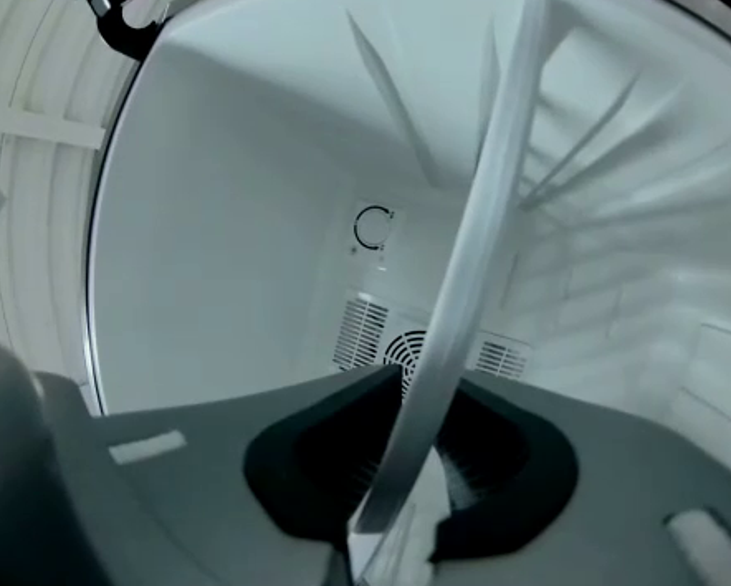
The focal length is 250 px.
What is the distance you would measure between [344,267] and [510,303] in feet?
0.555

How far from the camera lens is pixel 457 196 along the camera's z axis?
0.203m

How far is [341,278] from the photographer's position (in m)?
0.265

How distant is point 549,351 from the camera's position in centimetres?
20.1

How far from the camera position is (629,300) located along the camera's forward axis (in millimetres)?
162

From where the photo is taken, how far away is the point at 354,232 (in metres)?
0.252

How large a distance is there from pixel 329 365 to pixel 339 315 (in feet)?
0.200

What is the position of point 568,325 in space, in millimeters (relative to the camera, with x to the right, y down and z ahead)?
(189, 39, 191)

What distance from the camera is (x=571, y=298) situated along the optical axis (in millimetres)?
186

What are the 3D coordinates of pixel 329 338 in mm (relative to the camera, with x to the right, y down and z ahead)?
(-40, 51, 283)

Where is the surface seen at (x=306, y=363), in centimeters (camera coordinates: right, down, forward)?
(-6.8, 8.1, 29.3)

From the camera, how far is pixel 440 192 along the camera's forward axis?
209 millimetres

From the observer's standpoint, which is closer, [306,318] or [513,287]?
[513,287]

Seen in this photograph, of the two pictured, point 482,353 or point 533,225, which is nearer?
point 533,225

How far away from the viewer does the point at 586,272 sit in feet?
0.578

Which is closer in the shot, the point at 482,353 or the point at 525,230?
the point at 525,230

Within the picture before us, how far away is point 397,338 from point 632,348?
0.805ft

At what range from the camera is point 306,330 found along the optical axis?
0.918ft

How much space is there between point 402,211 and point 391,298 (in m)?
0.088

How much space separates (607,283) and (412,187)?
0.215 meters

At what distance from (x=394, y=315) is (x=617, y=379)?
0.808 ft
